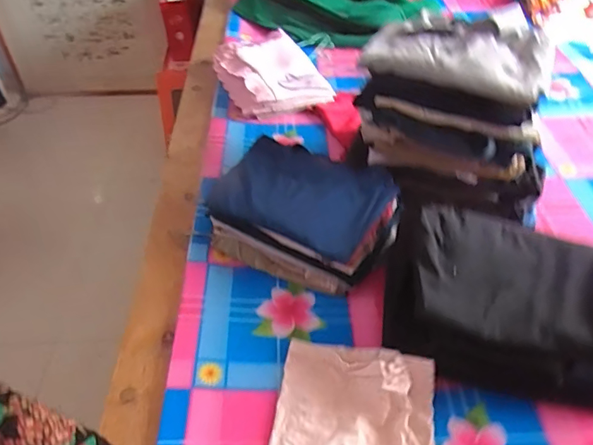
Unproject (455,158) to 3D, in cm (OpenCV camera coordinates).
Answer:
(28.6, -11.5, 87.6)

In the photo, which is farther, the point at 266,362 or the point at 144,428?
the point at 266,362

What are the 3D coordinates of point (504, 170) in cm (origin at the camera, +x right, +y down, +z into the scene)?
(37.1, -9.2, 86.9)

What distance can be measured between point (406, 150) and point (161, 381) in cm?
57.2

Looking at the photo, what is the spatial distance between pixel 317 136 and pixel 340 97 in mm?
139

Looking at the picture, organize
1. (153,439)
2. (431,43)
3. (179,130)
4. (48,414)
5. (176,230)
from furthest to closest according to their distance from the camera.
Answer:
(179,130)
(176,230)
(431,43)
(153,439)
(48,414)

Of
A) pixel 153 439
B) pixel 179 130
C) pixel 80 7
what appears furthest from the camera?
pixel 80 7

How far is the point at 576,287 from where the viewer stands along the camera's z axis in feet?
2.32

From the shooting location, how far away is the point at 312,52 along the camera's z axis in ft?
4.86

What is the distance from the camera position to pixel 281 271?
0.85m

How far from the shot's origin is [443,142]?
34.26 inches

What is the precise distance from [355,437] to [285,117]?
811 mm

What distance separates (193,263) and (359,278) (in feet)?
0.96

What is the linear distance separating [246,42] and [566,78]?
0.90 m

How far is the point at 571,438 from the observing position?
66.3 centimetres

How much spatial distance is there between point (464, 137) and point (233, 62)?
0.74 meters

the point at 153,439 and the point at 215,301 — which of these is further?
the point at 215,301

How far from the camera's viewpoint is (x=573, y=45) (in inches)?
58.37

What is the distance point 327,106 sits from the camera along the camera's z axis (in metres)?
1.24

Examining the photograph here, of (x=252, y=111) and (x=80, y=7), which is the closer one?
(x=252, y=111)

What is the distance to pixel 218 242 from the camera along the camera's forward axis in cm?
88.6

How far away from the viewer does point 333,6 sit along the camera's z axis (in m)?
1.74

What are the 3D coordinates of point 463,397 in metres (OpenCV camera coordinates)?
(0.243, 0.255, 0.710)
